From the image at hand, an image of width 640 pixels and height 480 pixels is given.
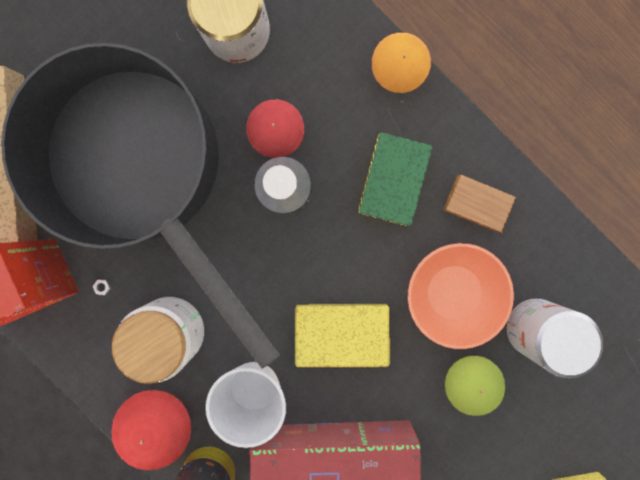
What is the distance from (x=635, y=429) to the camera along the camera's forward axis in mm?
847

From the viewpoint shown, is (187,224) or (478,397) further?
(187,224)

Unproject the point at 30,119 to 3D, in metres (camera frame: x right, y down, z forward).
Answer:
(-0.301, -0.125, 0.771)

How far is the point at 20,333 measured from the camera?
2.769 feet

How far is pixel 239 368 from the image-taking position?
75.5 centimetres

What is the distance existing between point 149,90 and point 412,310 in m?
0.381

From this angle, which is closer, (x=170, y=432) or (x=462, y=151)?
(x=170, y=432)

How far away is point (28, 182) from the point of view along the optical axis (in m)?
0.765

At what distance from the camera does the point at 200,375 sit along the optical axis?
2.774 feet

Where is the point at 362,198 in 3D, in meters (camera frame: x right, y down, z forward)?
(0.047, -0.046, 0.813)

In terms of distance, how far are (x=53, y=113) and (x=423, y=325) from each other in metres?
0.470

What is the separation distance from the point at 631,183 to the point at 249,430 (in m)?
1.320

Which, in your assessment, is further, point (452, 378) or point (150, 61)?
point (452, 378)

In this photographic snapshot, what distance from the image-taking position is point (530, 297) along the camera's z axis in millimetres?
843

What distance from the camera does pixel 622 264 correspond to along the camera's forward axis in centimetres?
84.2

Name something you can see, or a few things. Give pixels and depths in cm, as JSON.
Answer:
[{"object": "cup", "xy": [246, 406], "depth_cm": 84.2}]

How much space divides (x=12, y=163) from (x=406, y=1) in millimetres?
1238

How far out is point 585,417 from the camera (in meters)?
0.847
